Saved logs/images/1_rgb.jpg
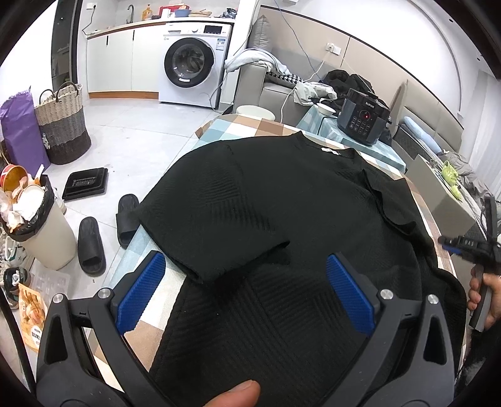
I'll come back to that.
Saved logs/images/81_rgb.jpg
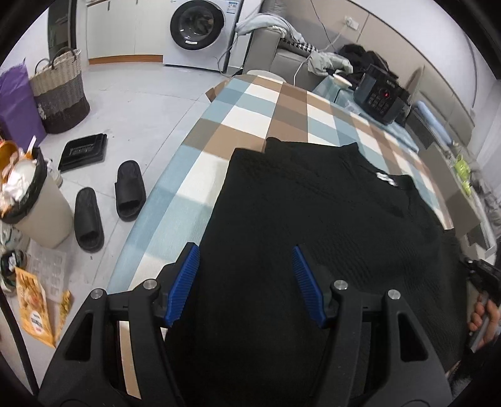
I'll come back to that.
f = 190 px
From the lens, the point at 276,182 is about 21.9 cm away.
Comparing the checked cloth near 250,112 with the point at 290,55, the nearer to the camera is the checked cloth near 250,112.
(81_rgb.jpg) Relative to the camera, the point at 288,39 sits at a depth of 120.5 cm.
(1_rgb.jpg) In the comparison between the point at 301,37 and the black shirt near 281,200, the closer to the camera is the black shirt near 281,200.
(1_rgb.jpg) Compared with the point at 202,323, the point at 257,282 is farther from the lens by 3.5 cm.
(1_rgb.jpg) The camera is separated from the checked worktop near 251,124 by 53.9 cm.
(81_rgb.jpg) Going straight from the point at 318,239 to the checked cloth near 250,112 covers 24.8 cm.
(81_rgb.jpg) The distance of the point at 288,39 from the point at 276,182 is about 168.3 cm.
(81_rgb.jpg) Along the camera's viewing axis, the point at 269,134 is 30.0 cm out.
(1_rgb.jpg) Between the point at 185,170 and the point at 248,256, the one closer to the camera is the point at 248,256.
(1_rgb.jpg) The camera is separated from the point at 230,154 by 35.7 cm.
